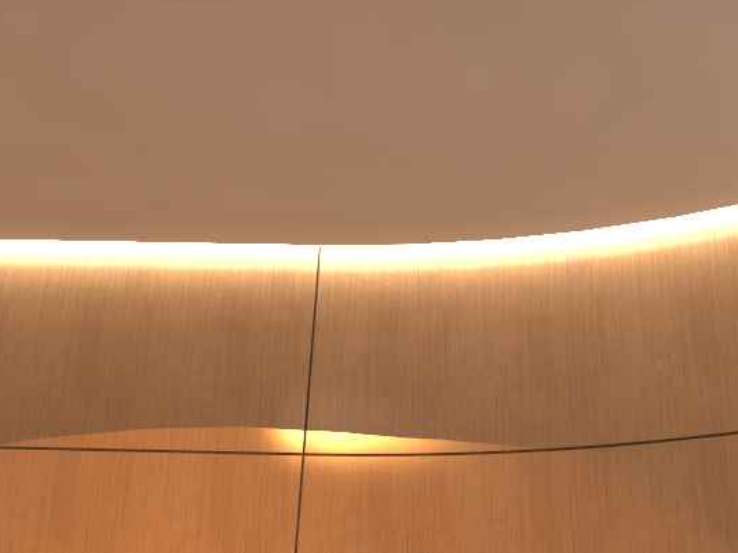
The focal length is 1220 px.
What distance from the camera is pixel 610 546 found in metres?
3.56

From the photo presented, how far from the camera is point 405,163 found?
367cm

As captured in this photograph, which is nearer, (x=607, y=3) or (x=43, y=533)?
(x=607, y=3)

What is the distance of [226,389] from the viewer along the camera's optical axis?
403 centimetres

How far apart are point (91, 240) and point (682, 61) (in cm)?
209

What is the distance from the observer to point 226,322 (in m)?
4.15

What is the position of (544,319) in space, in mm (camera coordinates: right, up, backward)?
(575, -142, -3972)

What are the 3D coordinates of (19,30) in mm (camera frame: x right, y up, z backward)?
(-899, 633, -3224)

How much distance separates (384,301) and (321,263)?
10.7 inches

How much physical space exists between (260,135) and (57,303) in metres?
1.10

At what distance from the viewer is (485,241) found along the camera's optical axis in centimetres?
417

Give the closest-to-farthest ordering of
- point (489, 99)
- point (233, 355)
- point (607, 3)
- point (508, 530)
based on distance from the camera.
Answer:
point (607, 3)
point (489, 99)
point (508, 530)
point (233, 355)

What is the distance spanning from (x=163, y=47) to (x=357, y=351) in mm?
1275

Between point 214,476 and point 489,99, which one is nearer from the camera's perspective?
point 489,99

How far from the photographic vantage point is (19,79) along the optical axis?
3.41 meters

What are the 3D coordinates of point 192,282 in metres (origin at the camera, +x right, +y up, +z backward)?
(-0.60, -0.02, -4.22)

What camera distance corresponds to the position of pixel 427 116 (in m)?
3.45

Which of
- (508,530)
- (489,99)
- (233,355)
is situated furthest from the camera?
(233,355)

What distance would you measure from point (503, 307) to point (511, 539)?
0.79m

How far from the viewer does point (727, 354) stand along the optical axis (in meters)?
3.68

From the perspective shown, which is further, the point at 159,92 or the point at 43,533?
the point at 43,533

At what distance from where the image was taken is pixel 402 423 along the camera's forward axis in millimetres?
3919

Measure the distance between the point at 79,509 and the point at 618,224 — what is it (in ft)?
6.37
